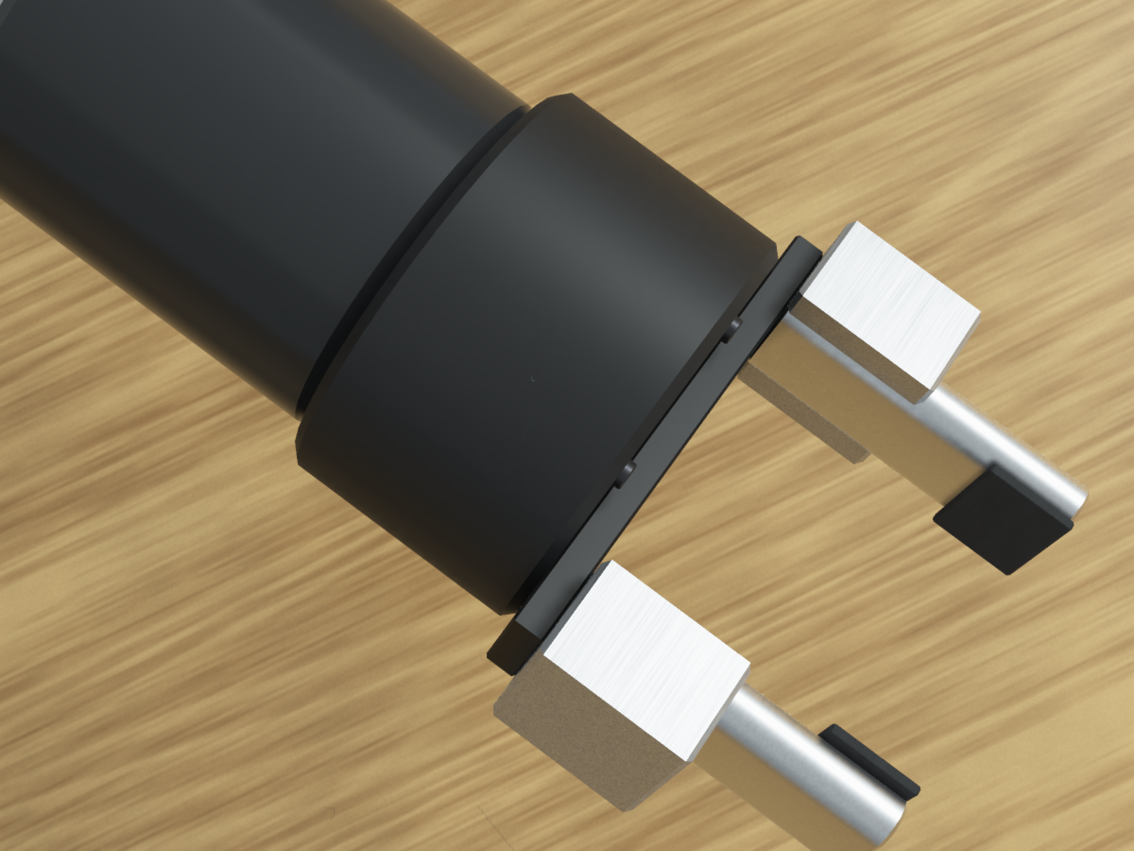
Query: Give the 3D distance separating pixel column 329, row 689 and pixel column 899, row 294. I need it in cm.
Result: 26.3 centimeters
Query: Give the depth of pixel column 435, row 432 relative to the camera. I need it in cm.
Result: 30.9 centimeters
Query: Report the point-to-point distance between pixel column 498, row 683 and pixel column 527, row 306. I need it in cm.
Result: 27.0 centimeters
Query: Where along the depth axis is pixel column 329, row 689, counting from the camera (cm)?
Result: 55.8 centimeters
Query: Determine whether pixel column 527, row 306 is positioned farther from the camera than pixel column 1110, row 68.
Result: no
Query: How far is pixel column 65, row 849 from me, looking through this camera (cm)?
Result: 55.2 centimeters
